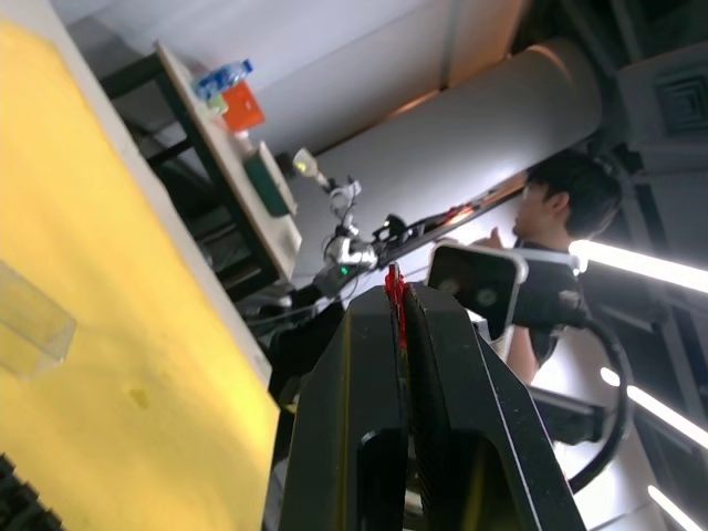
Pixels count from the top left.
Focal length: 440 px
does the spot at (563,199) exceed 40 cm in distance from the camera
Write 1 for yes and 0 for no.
1
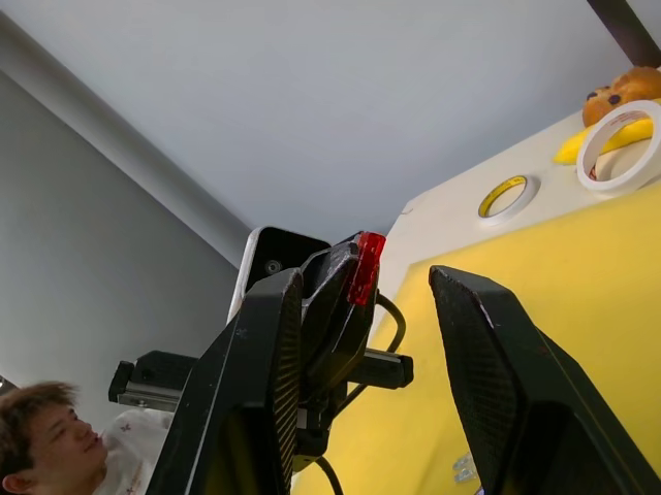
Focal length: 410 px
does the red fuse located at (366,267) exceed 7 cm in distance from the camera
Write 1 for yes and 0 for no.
1
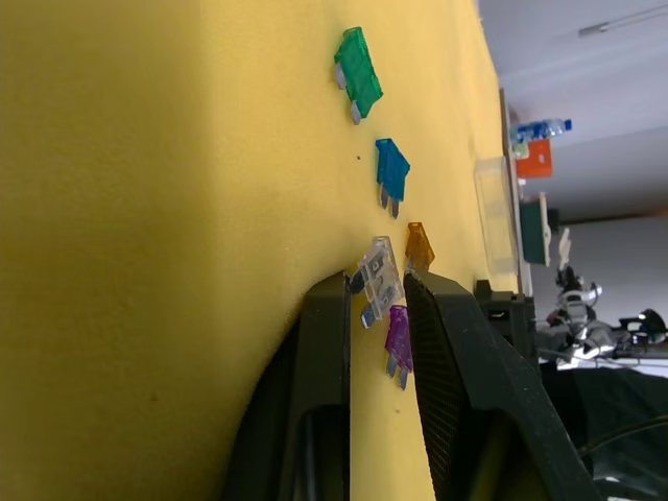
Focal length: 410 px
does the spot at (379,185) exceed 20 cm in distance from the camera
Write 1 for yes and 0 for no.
0
